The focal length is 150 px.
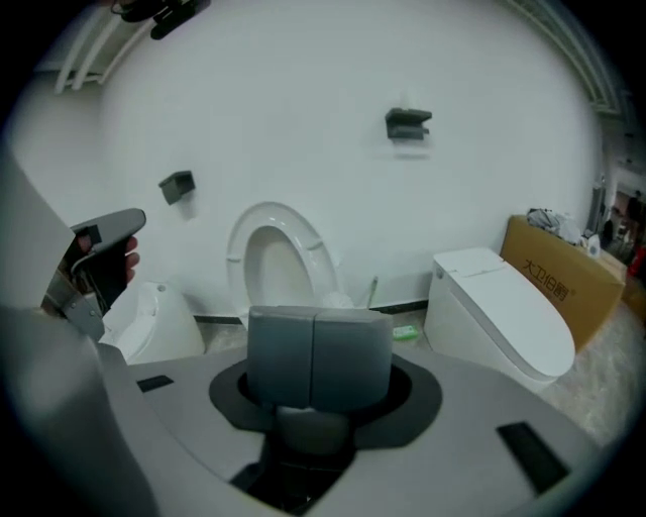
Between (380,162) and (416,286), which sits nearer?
(380,162)

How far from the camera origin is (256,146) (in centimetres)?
52.7

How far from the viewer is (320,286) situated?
0.413 metres

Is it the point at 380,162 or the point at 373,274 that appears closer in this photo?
the point at 380,162

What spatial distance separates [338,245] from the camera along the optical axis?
0.757m

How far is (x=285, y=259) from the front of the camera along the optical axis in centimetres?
45.9

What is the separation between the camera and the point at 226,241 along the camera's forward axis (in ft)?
2.472

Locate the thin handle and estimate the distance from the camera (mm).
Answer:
(372, 290), 880 mm

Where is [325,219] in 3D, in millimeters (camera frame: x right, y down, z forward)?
(-11, -194, 693)

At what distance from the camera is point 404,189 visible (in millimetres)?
610

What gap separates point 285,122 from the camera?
1.577ft

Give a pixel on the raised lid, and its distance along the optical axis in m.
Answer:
[272,259], 0.461 m

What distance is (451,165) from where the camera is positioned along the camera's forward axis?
52.8 centimetres

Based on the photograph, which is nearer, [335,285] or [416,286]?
[335,285]

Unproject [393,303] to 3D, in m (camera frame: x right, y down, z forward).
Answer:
(0.429, 0.275, 0.949)

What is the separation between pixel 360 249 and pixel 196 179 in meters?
0.923

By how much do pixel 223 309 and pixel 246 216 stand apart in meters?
1.000

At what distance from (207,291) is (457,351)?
1.512 m

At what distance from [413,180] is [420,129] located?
0.217 metres
